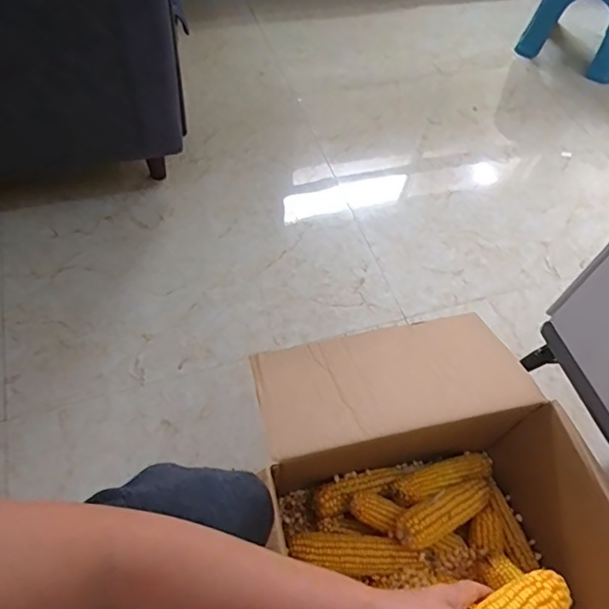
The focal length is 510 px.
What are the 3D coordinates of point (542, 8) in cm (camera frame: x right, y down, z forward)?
(77.3, -96.1, 166.7)

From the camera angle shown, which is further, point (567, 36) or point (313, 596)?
point (567, 36)

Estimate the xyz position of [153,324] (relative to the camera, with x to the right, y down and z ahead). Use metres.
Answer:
(-0.311, 0.041, 1.054)

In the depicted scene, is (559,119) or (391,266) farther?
(559,119)

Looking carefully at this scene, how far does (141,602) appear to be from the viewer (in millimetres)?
312

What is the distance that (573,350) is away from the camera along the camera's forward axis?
843 millimetres

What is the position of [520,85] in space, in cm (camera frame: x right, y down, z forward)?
(70.7, -71.5, 167.6)

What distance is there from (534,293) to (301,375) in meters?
0.73

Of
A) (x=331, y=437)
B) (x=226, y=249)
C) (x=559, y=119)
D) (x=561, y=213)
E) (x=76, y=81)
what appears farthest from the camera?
(x=559, y=119)

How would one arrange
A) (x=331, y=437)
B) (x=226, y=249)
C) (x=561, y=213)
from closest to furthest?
1. (x=331, y=437)
2. (x=226, y=249)
3. (x=561, y=213)

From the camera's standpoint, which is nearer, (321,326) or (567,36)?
(321,326)

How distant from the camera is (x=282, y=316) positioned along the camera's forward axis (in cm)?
107.9

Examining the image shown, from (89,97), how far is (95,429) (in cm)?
59.4

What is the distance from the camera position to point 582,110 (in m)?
1.65

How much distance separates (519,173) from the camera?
4.602 ft

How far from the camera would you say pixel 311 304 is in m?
1.10

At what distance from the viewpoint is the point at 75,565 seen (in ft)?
0.96

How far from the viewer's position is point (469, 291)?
116.5 cm

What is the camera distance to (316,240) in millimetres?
1243

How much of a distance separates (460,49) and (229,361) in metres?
1.38

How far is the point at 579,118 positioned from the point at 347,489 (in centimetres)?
145.7

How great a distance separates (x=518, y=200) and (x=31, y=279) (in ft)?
3.90

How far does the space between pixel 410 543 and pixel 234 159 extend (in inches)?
39.46
